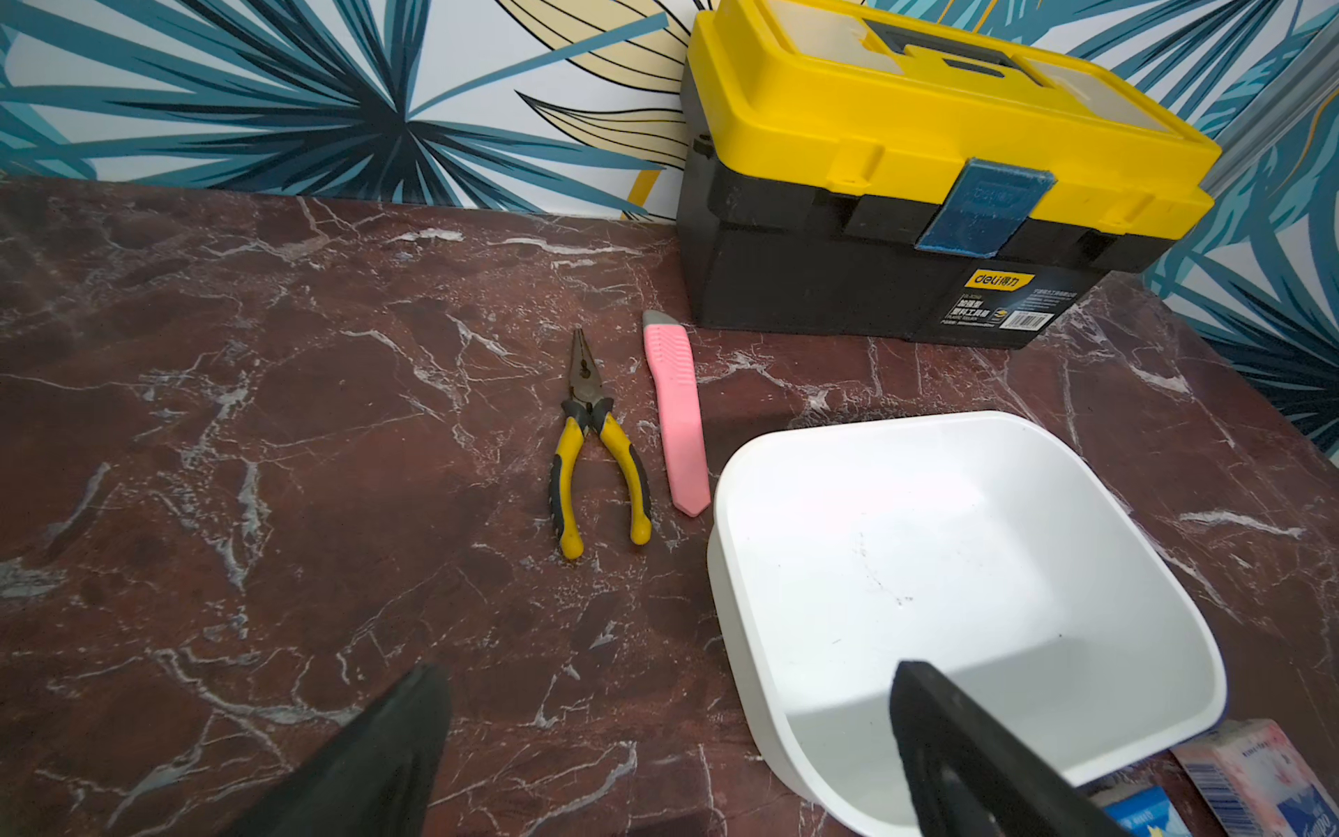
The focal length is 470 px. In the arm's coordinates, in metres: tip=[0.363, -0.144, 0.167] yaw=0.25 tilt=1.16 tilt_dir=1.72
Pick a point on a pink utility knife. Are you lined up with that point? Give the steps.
Pink utility knife: pixel (662, 333)
Where the gripper would land if it went straight down: (593, 758)
Offset right in the image ≈ 0.026 m
Offset up in the image ≈ 0.246 m
Image right, in the arm's axes = (cos(yaw), sin(yaw)) = (cos(0.25), sin(0.25)) = (0.969, 0.247)
Image up, in the arm's axes = (-sin(yaw), cos(yaw)) = (-0.247, 0.969)
Move = offset right × image right + offset up × image up = 0.026 × (0.969, 0.247) + 0.246 × (-0.247, 0.969) = (-0.036, 0.245) m
New position = tip + move = (0.363, -0.144) + (-0.036, 0.245) = (0.327, 0.101) m
Distance to move = √((-0.036)² + 0.245²) = 0.248 m
Lined up (within 0.02 m)? 0.248 ≥ 0.02, so no
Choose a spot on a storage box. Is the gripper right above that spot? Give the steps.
Storage box: pixel (927, 176)
Where the gripper would land if it went straight down: (593, 758)
Offset right in the image ≈ 0.157 m
Offset up in the image ≈ 0.260 m
Image right, in the arm's axes = (cos(yaw), sin(yaw)) = (cos(0.25), sin(0.25)) = (0.969, 0.247)
Image up, in the arm's axes = (-sin(yaw), cos(yaw)) = (-0.247, 0.969)
Move = offset right × image right + offset up × image up = 0.157 × (0.969, 0.247) + 0.260 × (-0.247, 0.969) = (0.088, 0.291) m
New position = tip + move = (0.363, -0.144) + (0.088, 0.291) = (0.451, 0.147) m
Distance to move = √(0.088² + 0.291²) = 0.304 m
Lined up (within 0.02 m)? 0.304 ≥ 0.02, so no
